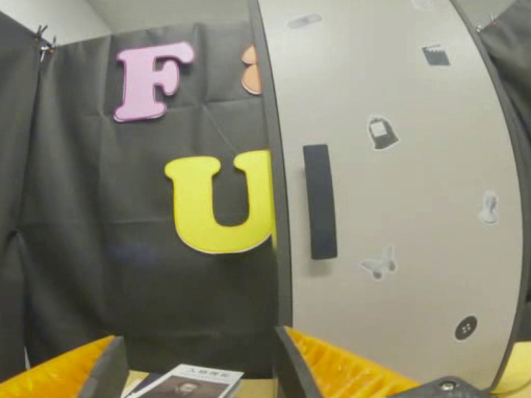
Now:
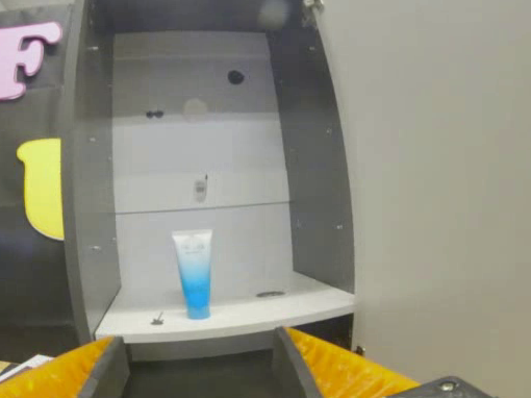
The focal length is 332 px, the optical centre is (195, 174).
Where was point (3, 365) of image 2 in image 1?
[135, 374]
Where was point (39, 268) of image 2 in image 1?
[189, 283]
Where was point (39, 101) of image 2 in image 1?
[181, 120]
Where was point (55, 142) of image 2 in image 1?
[206, 160]
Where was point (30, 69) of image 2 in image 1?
[169, 88]
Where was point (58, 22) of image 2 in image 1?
[188, 42]
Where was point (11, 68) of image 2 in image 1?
[149, 87]
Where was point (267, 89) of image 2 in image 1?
hidden
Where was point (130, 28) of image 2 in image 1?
hidden
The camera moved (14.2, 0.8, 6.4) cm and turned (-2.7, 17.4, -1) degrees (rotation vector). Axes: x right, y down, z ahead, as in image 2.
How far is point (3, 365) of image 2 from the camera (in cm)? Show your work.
In image 1: (135, 374)
Lens distortion: too large to triangulate
Depth by eye ≈ 76.9 cm
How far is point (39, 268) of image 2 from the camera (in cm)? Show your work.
In image 1: (189, 283)
Lens distortion: too large to triangulate
Depth by eye ≈ 85.7 cm
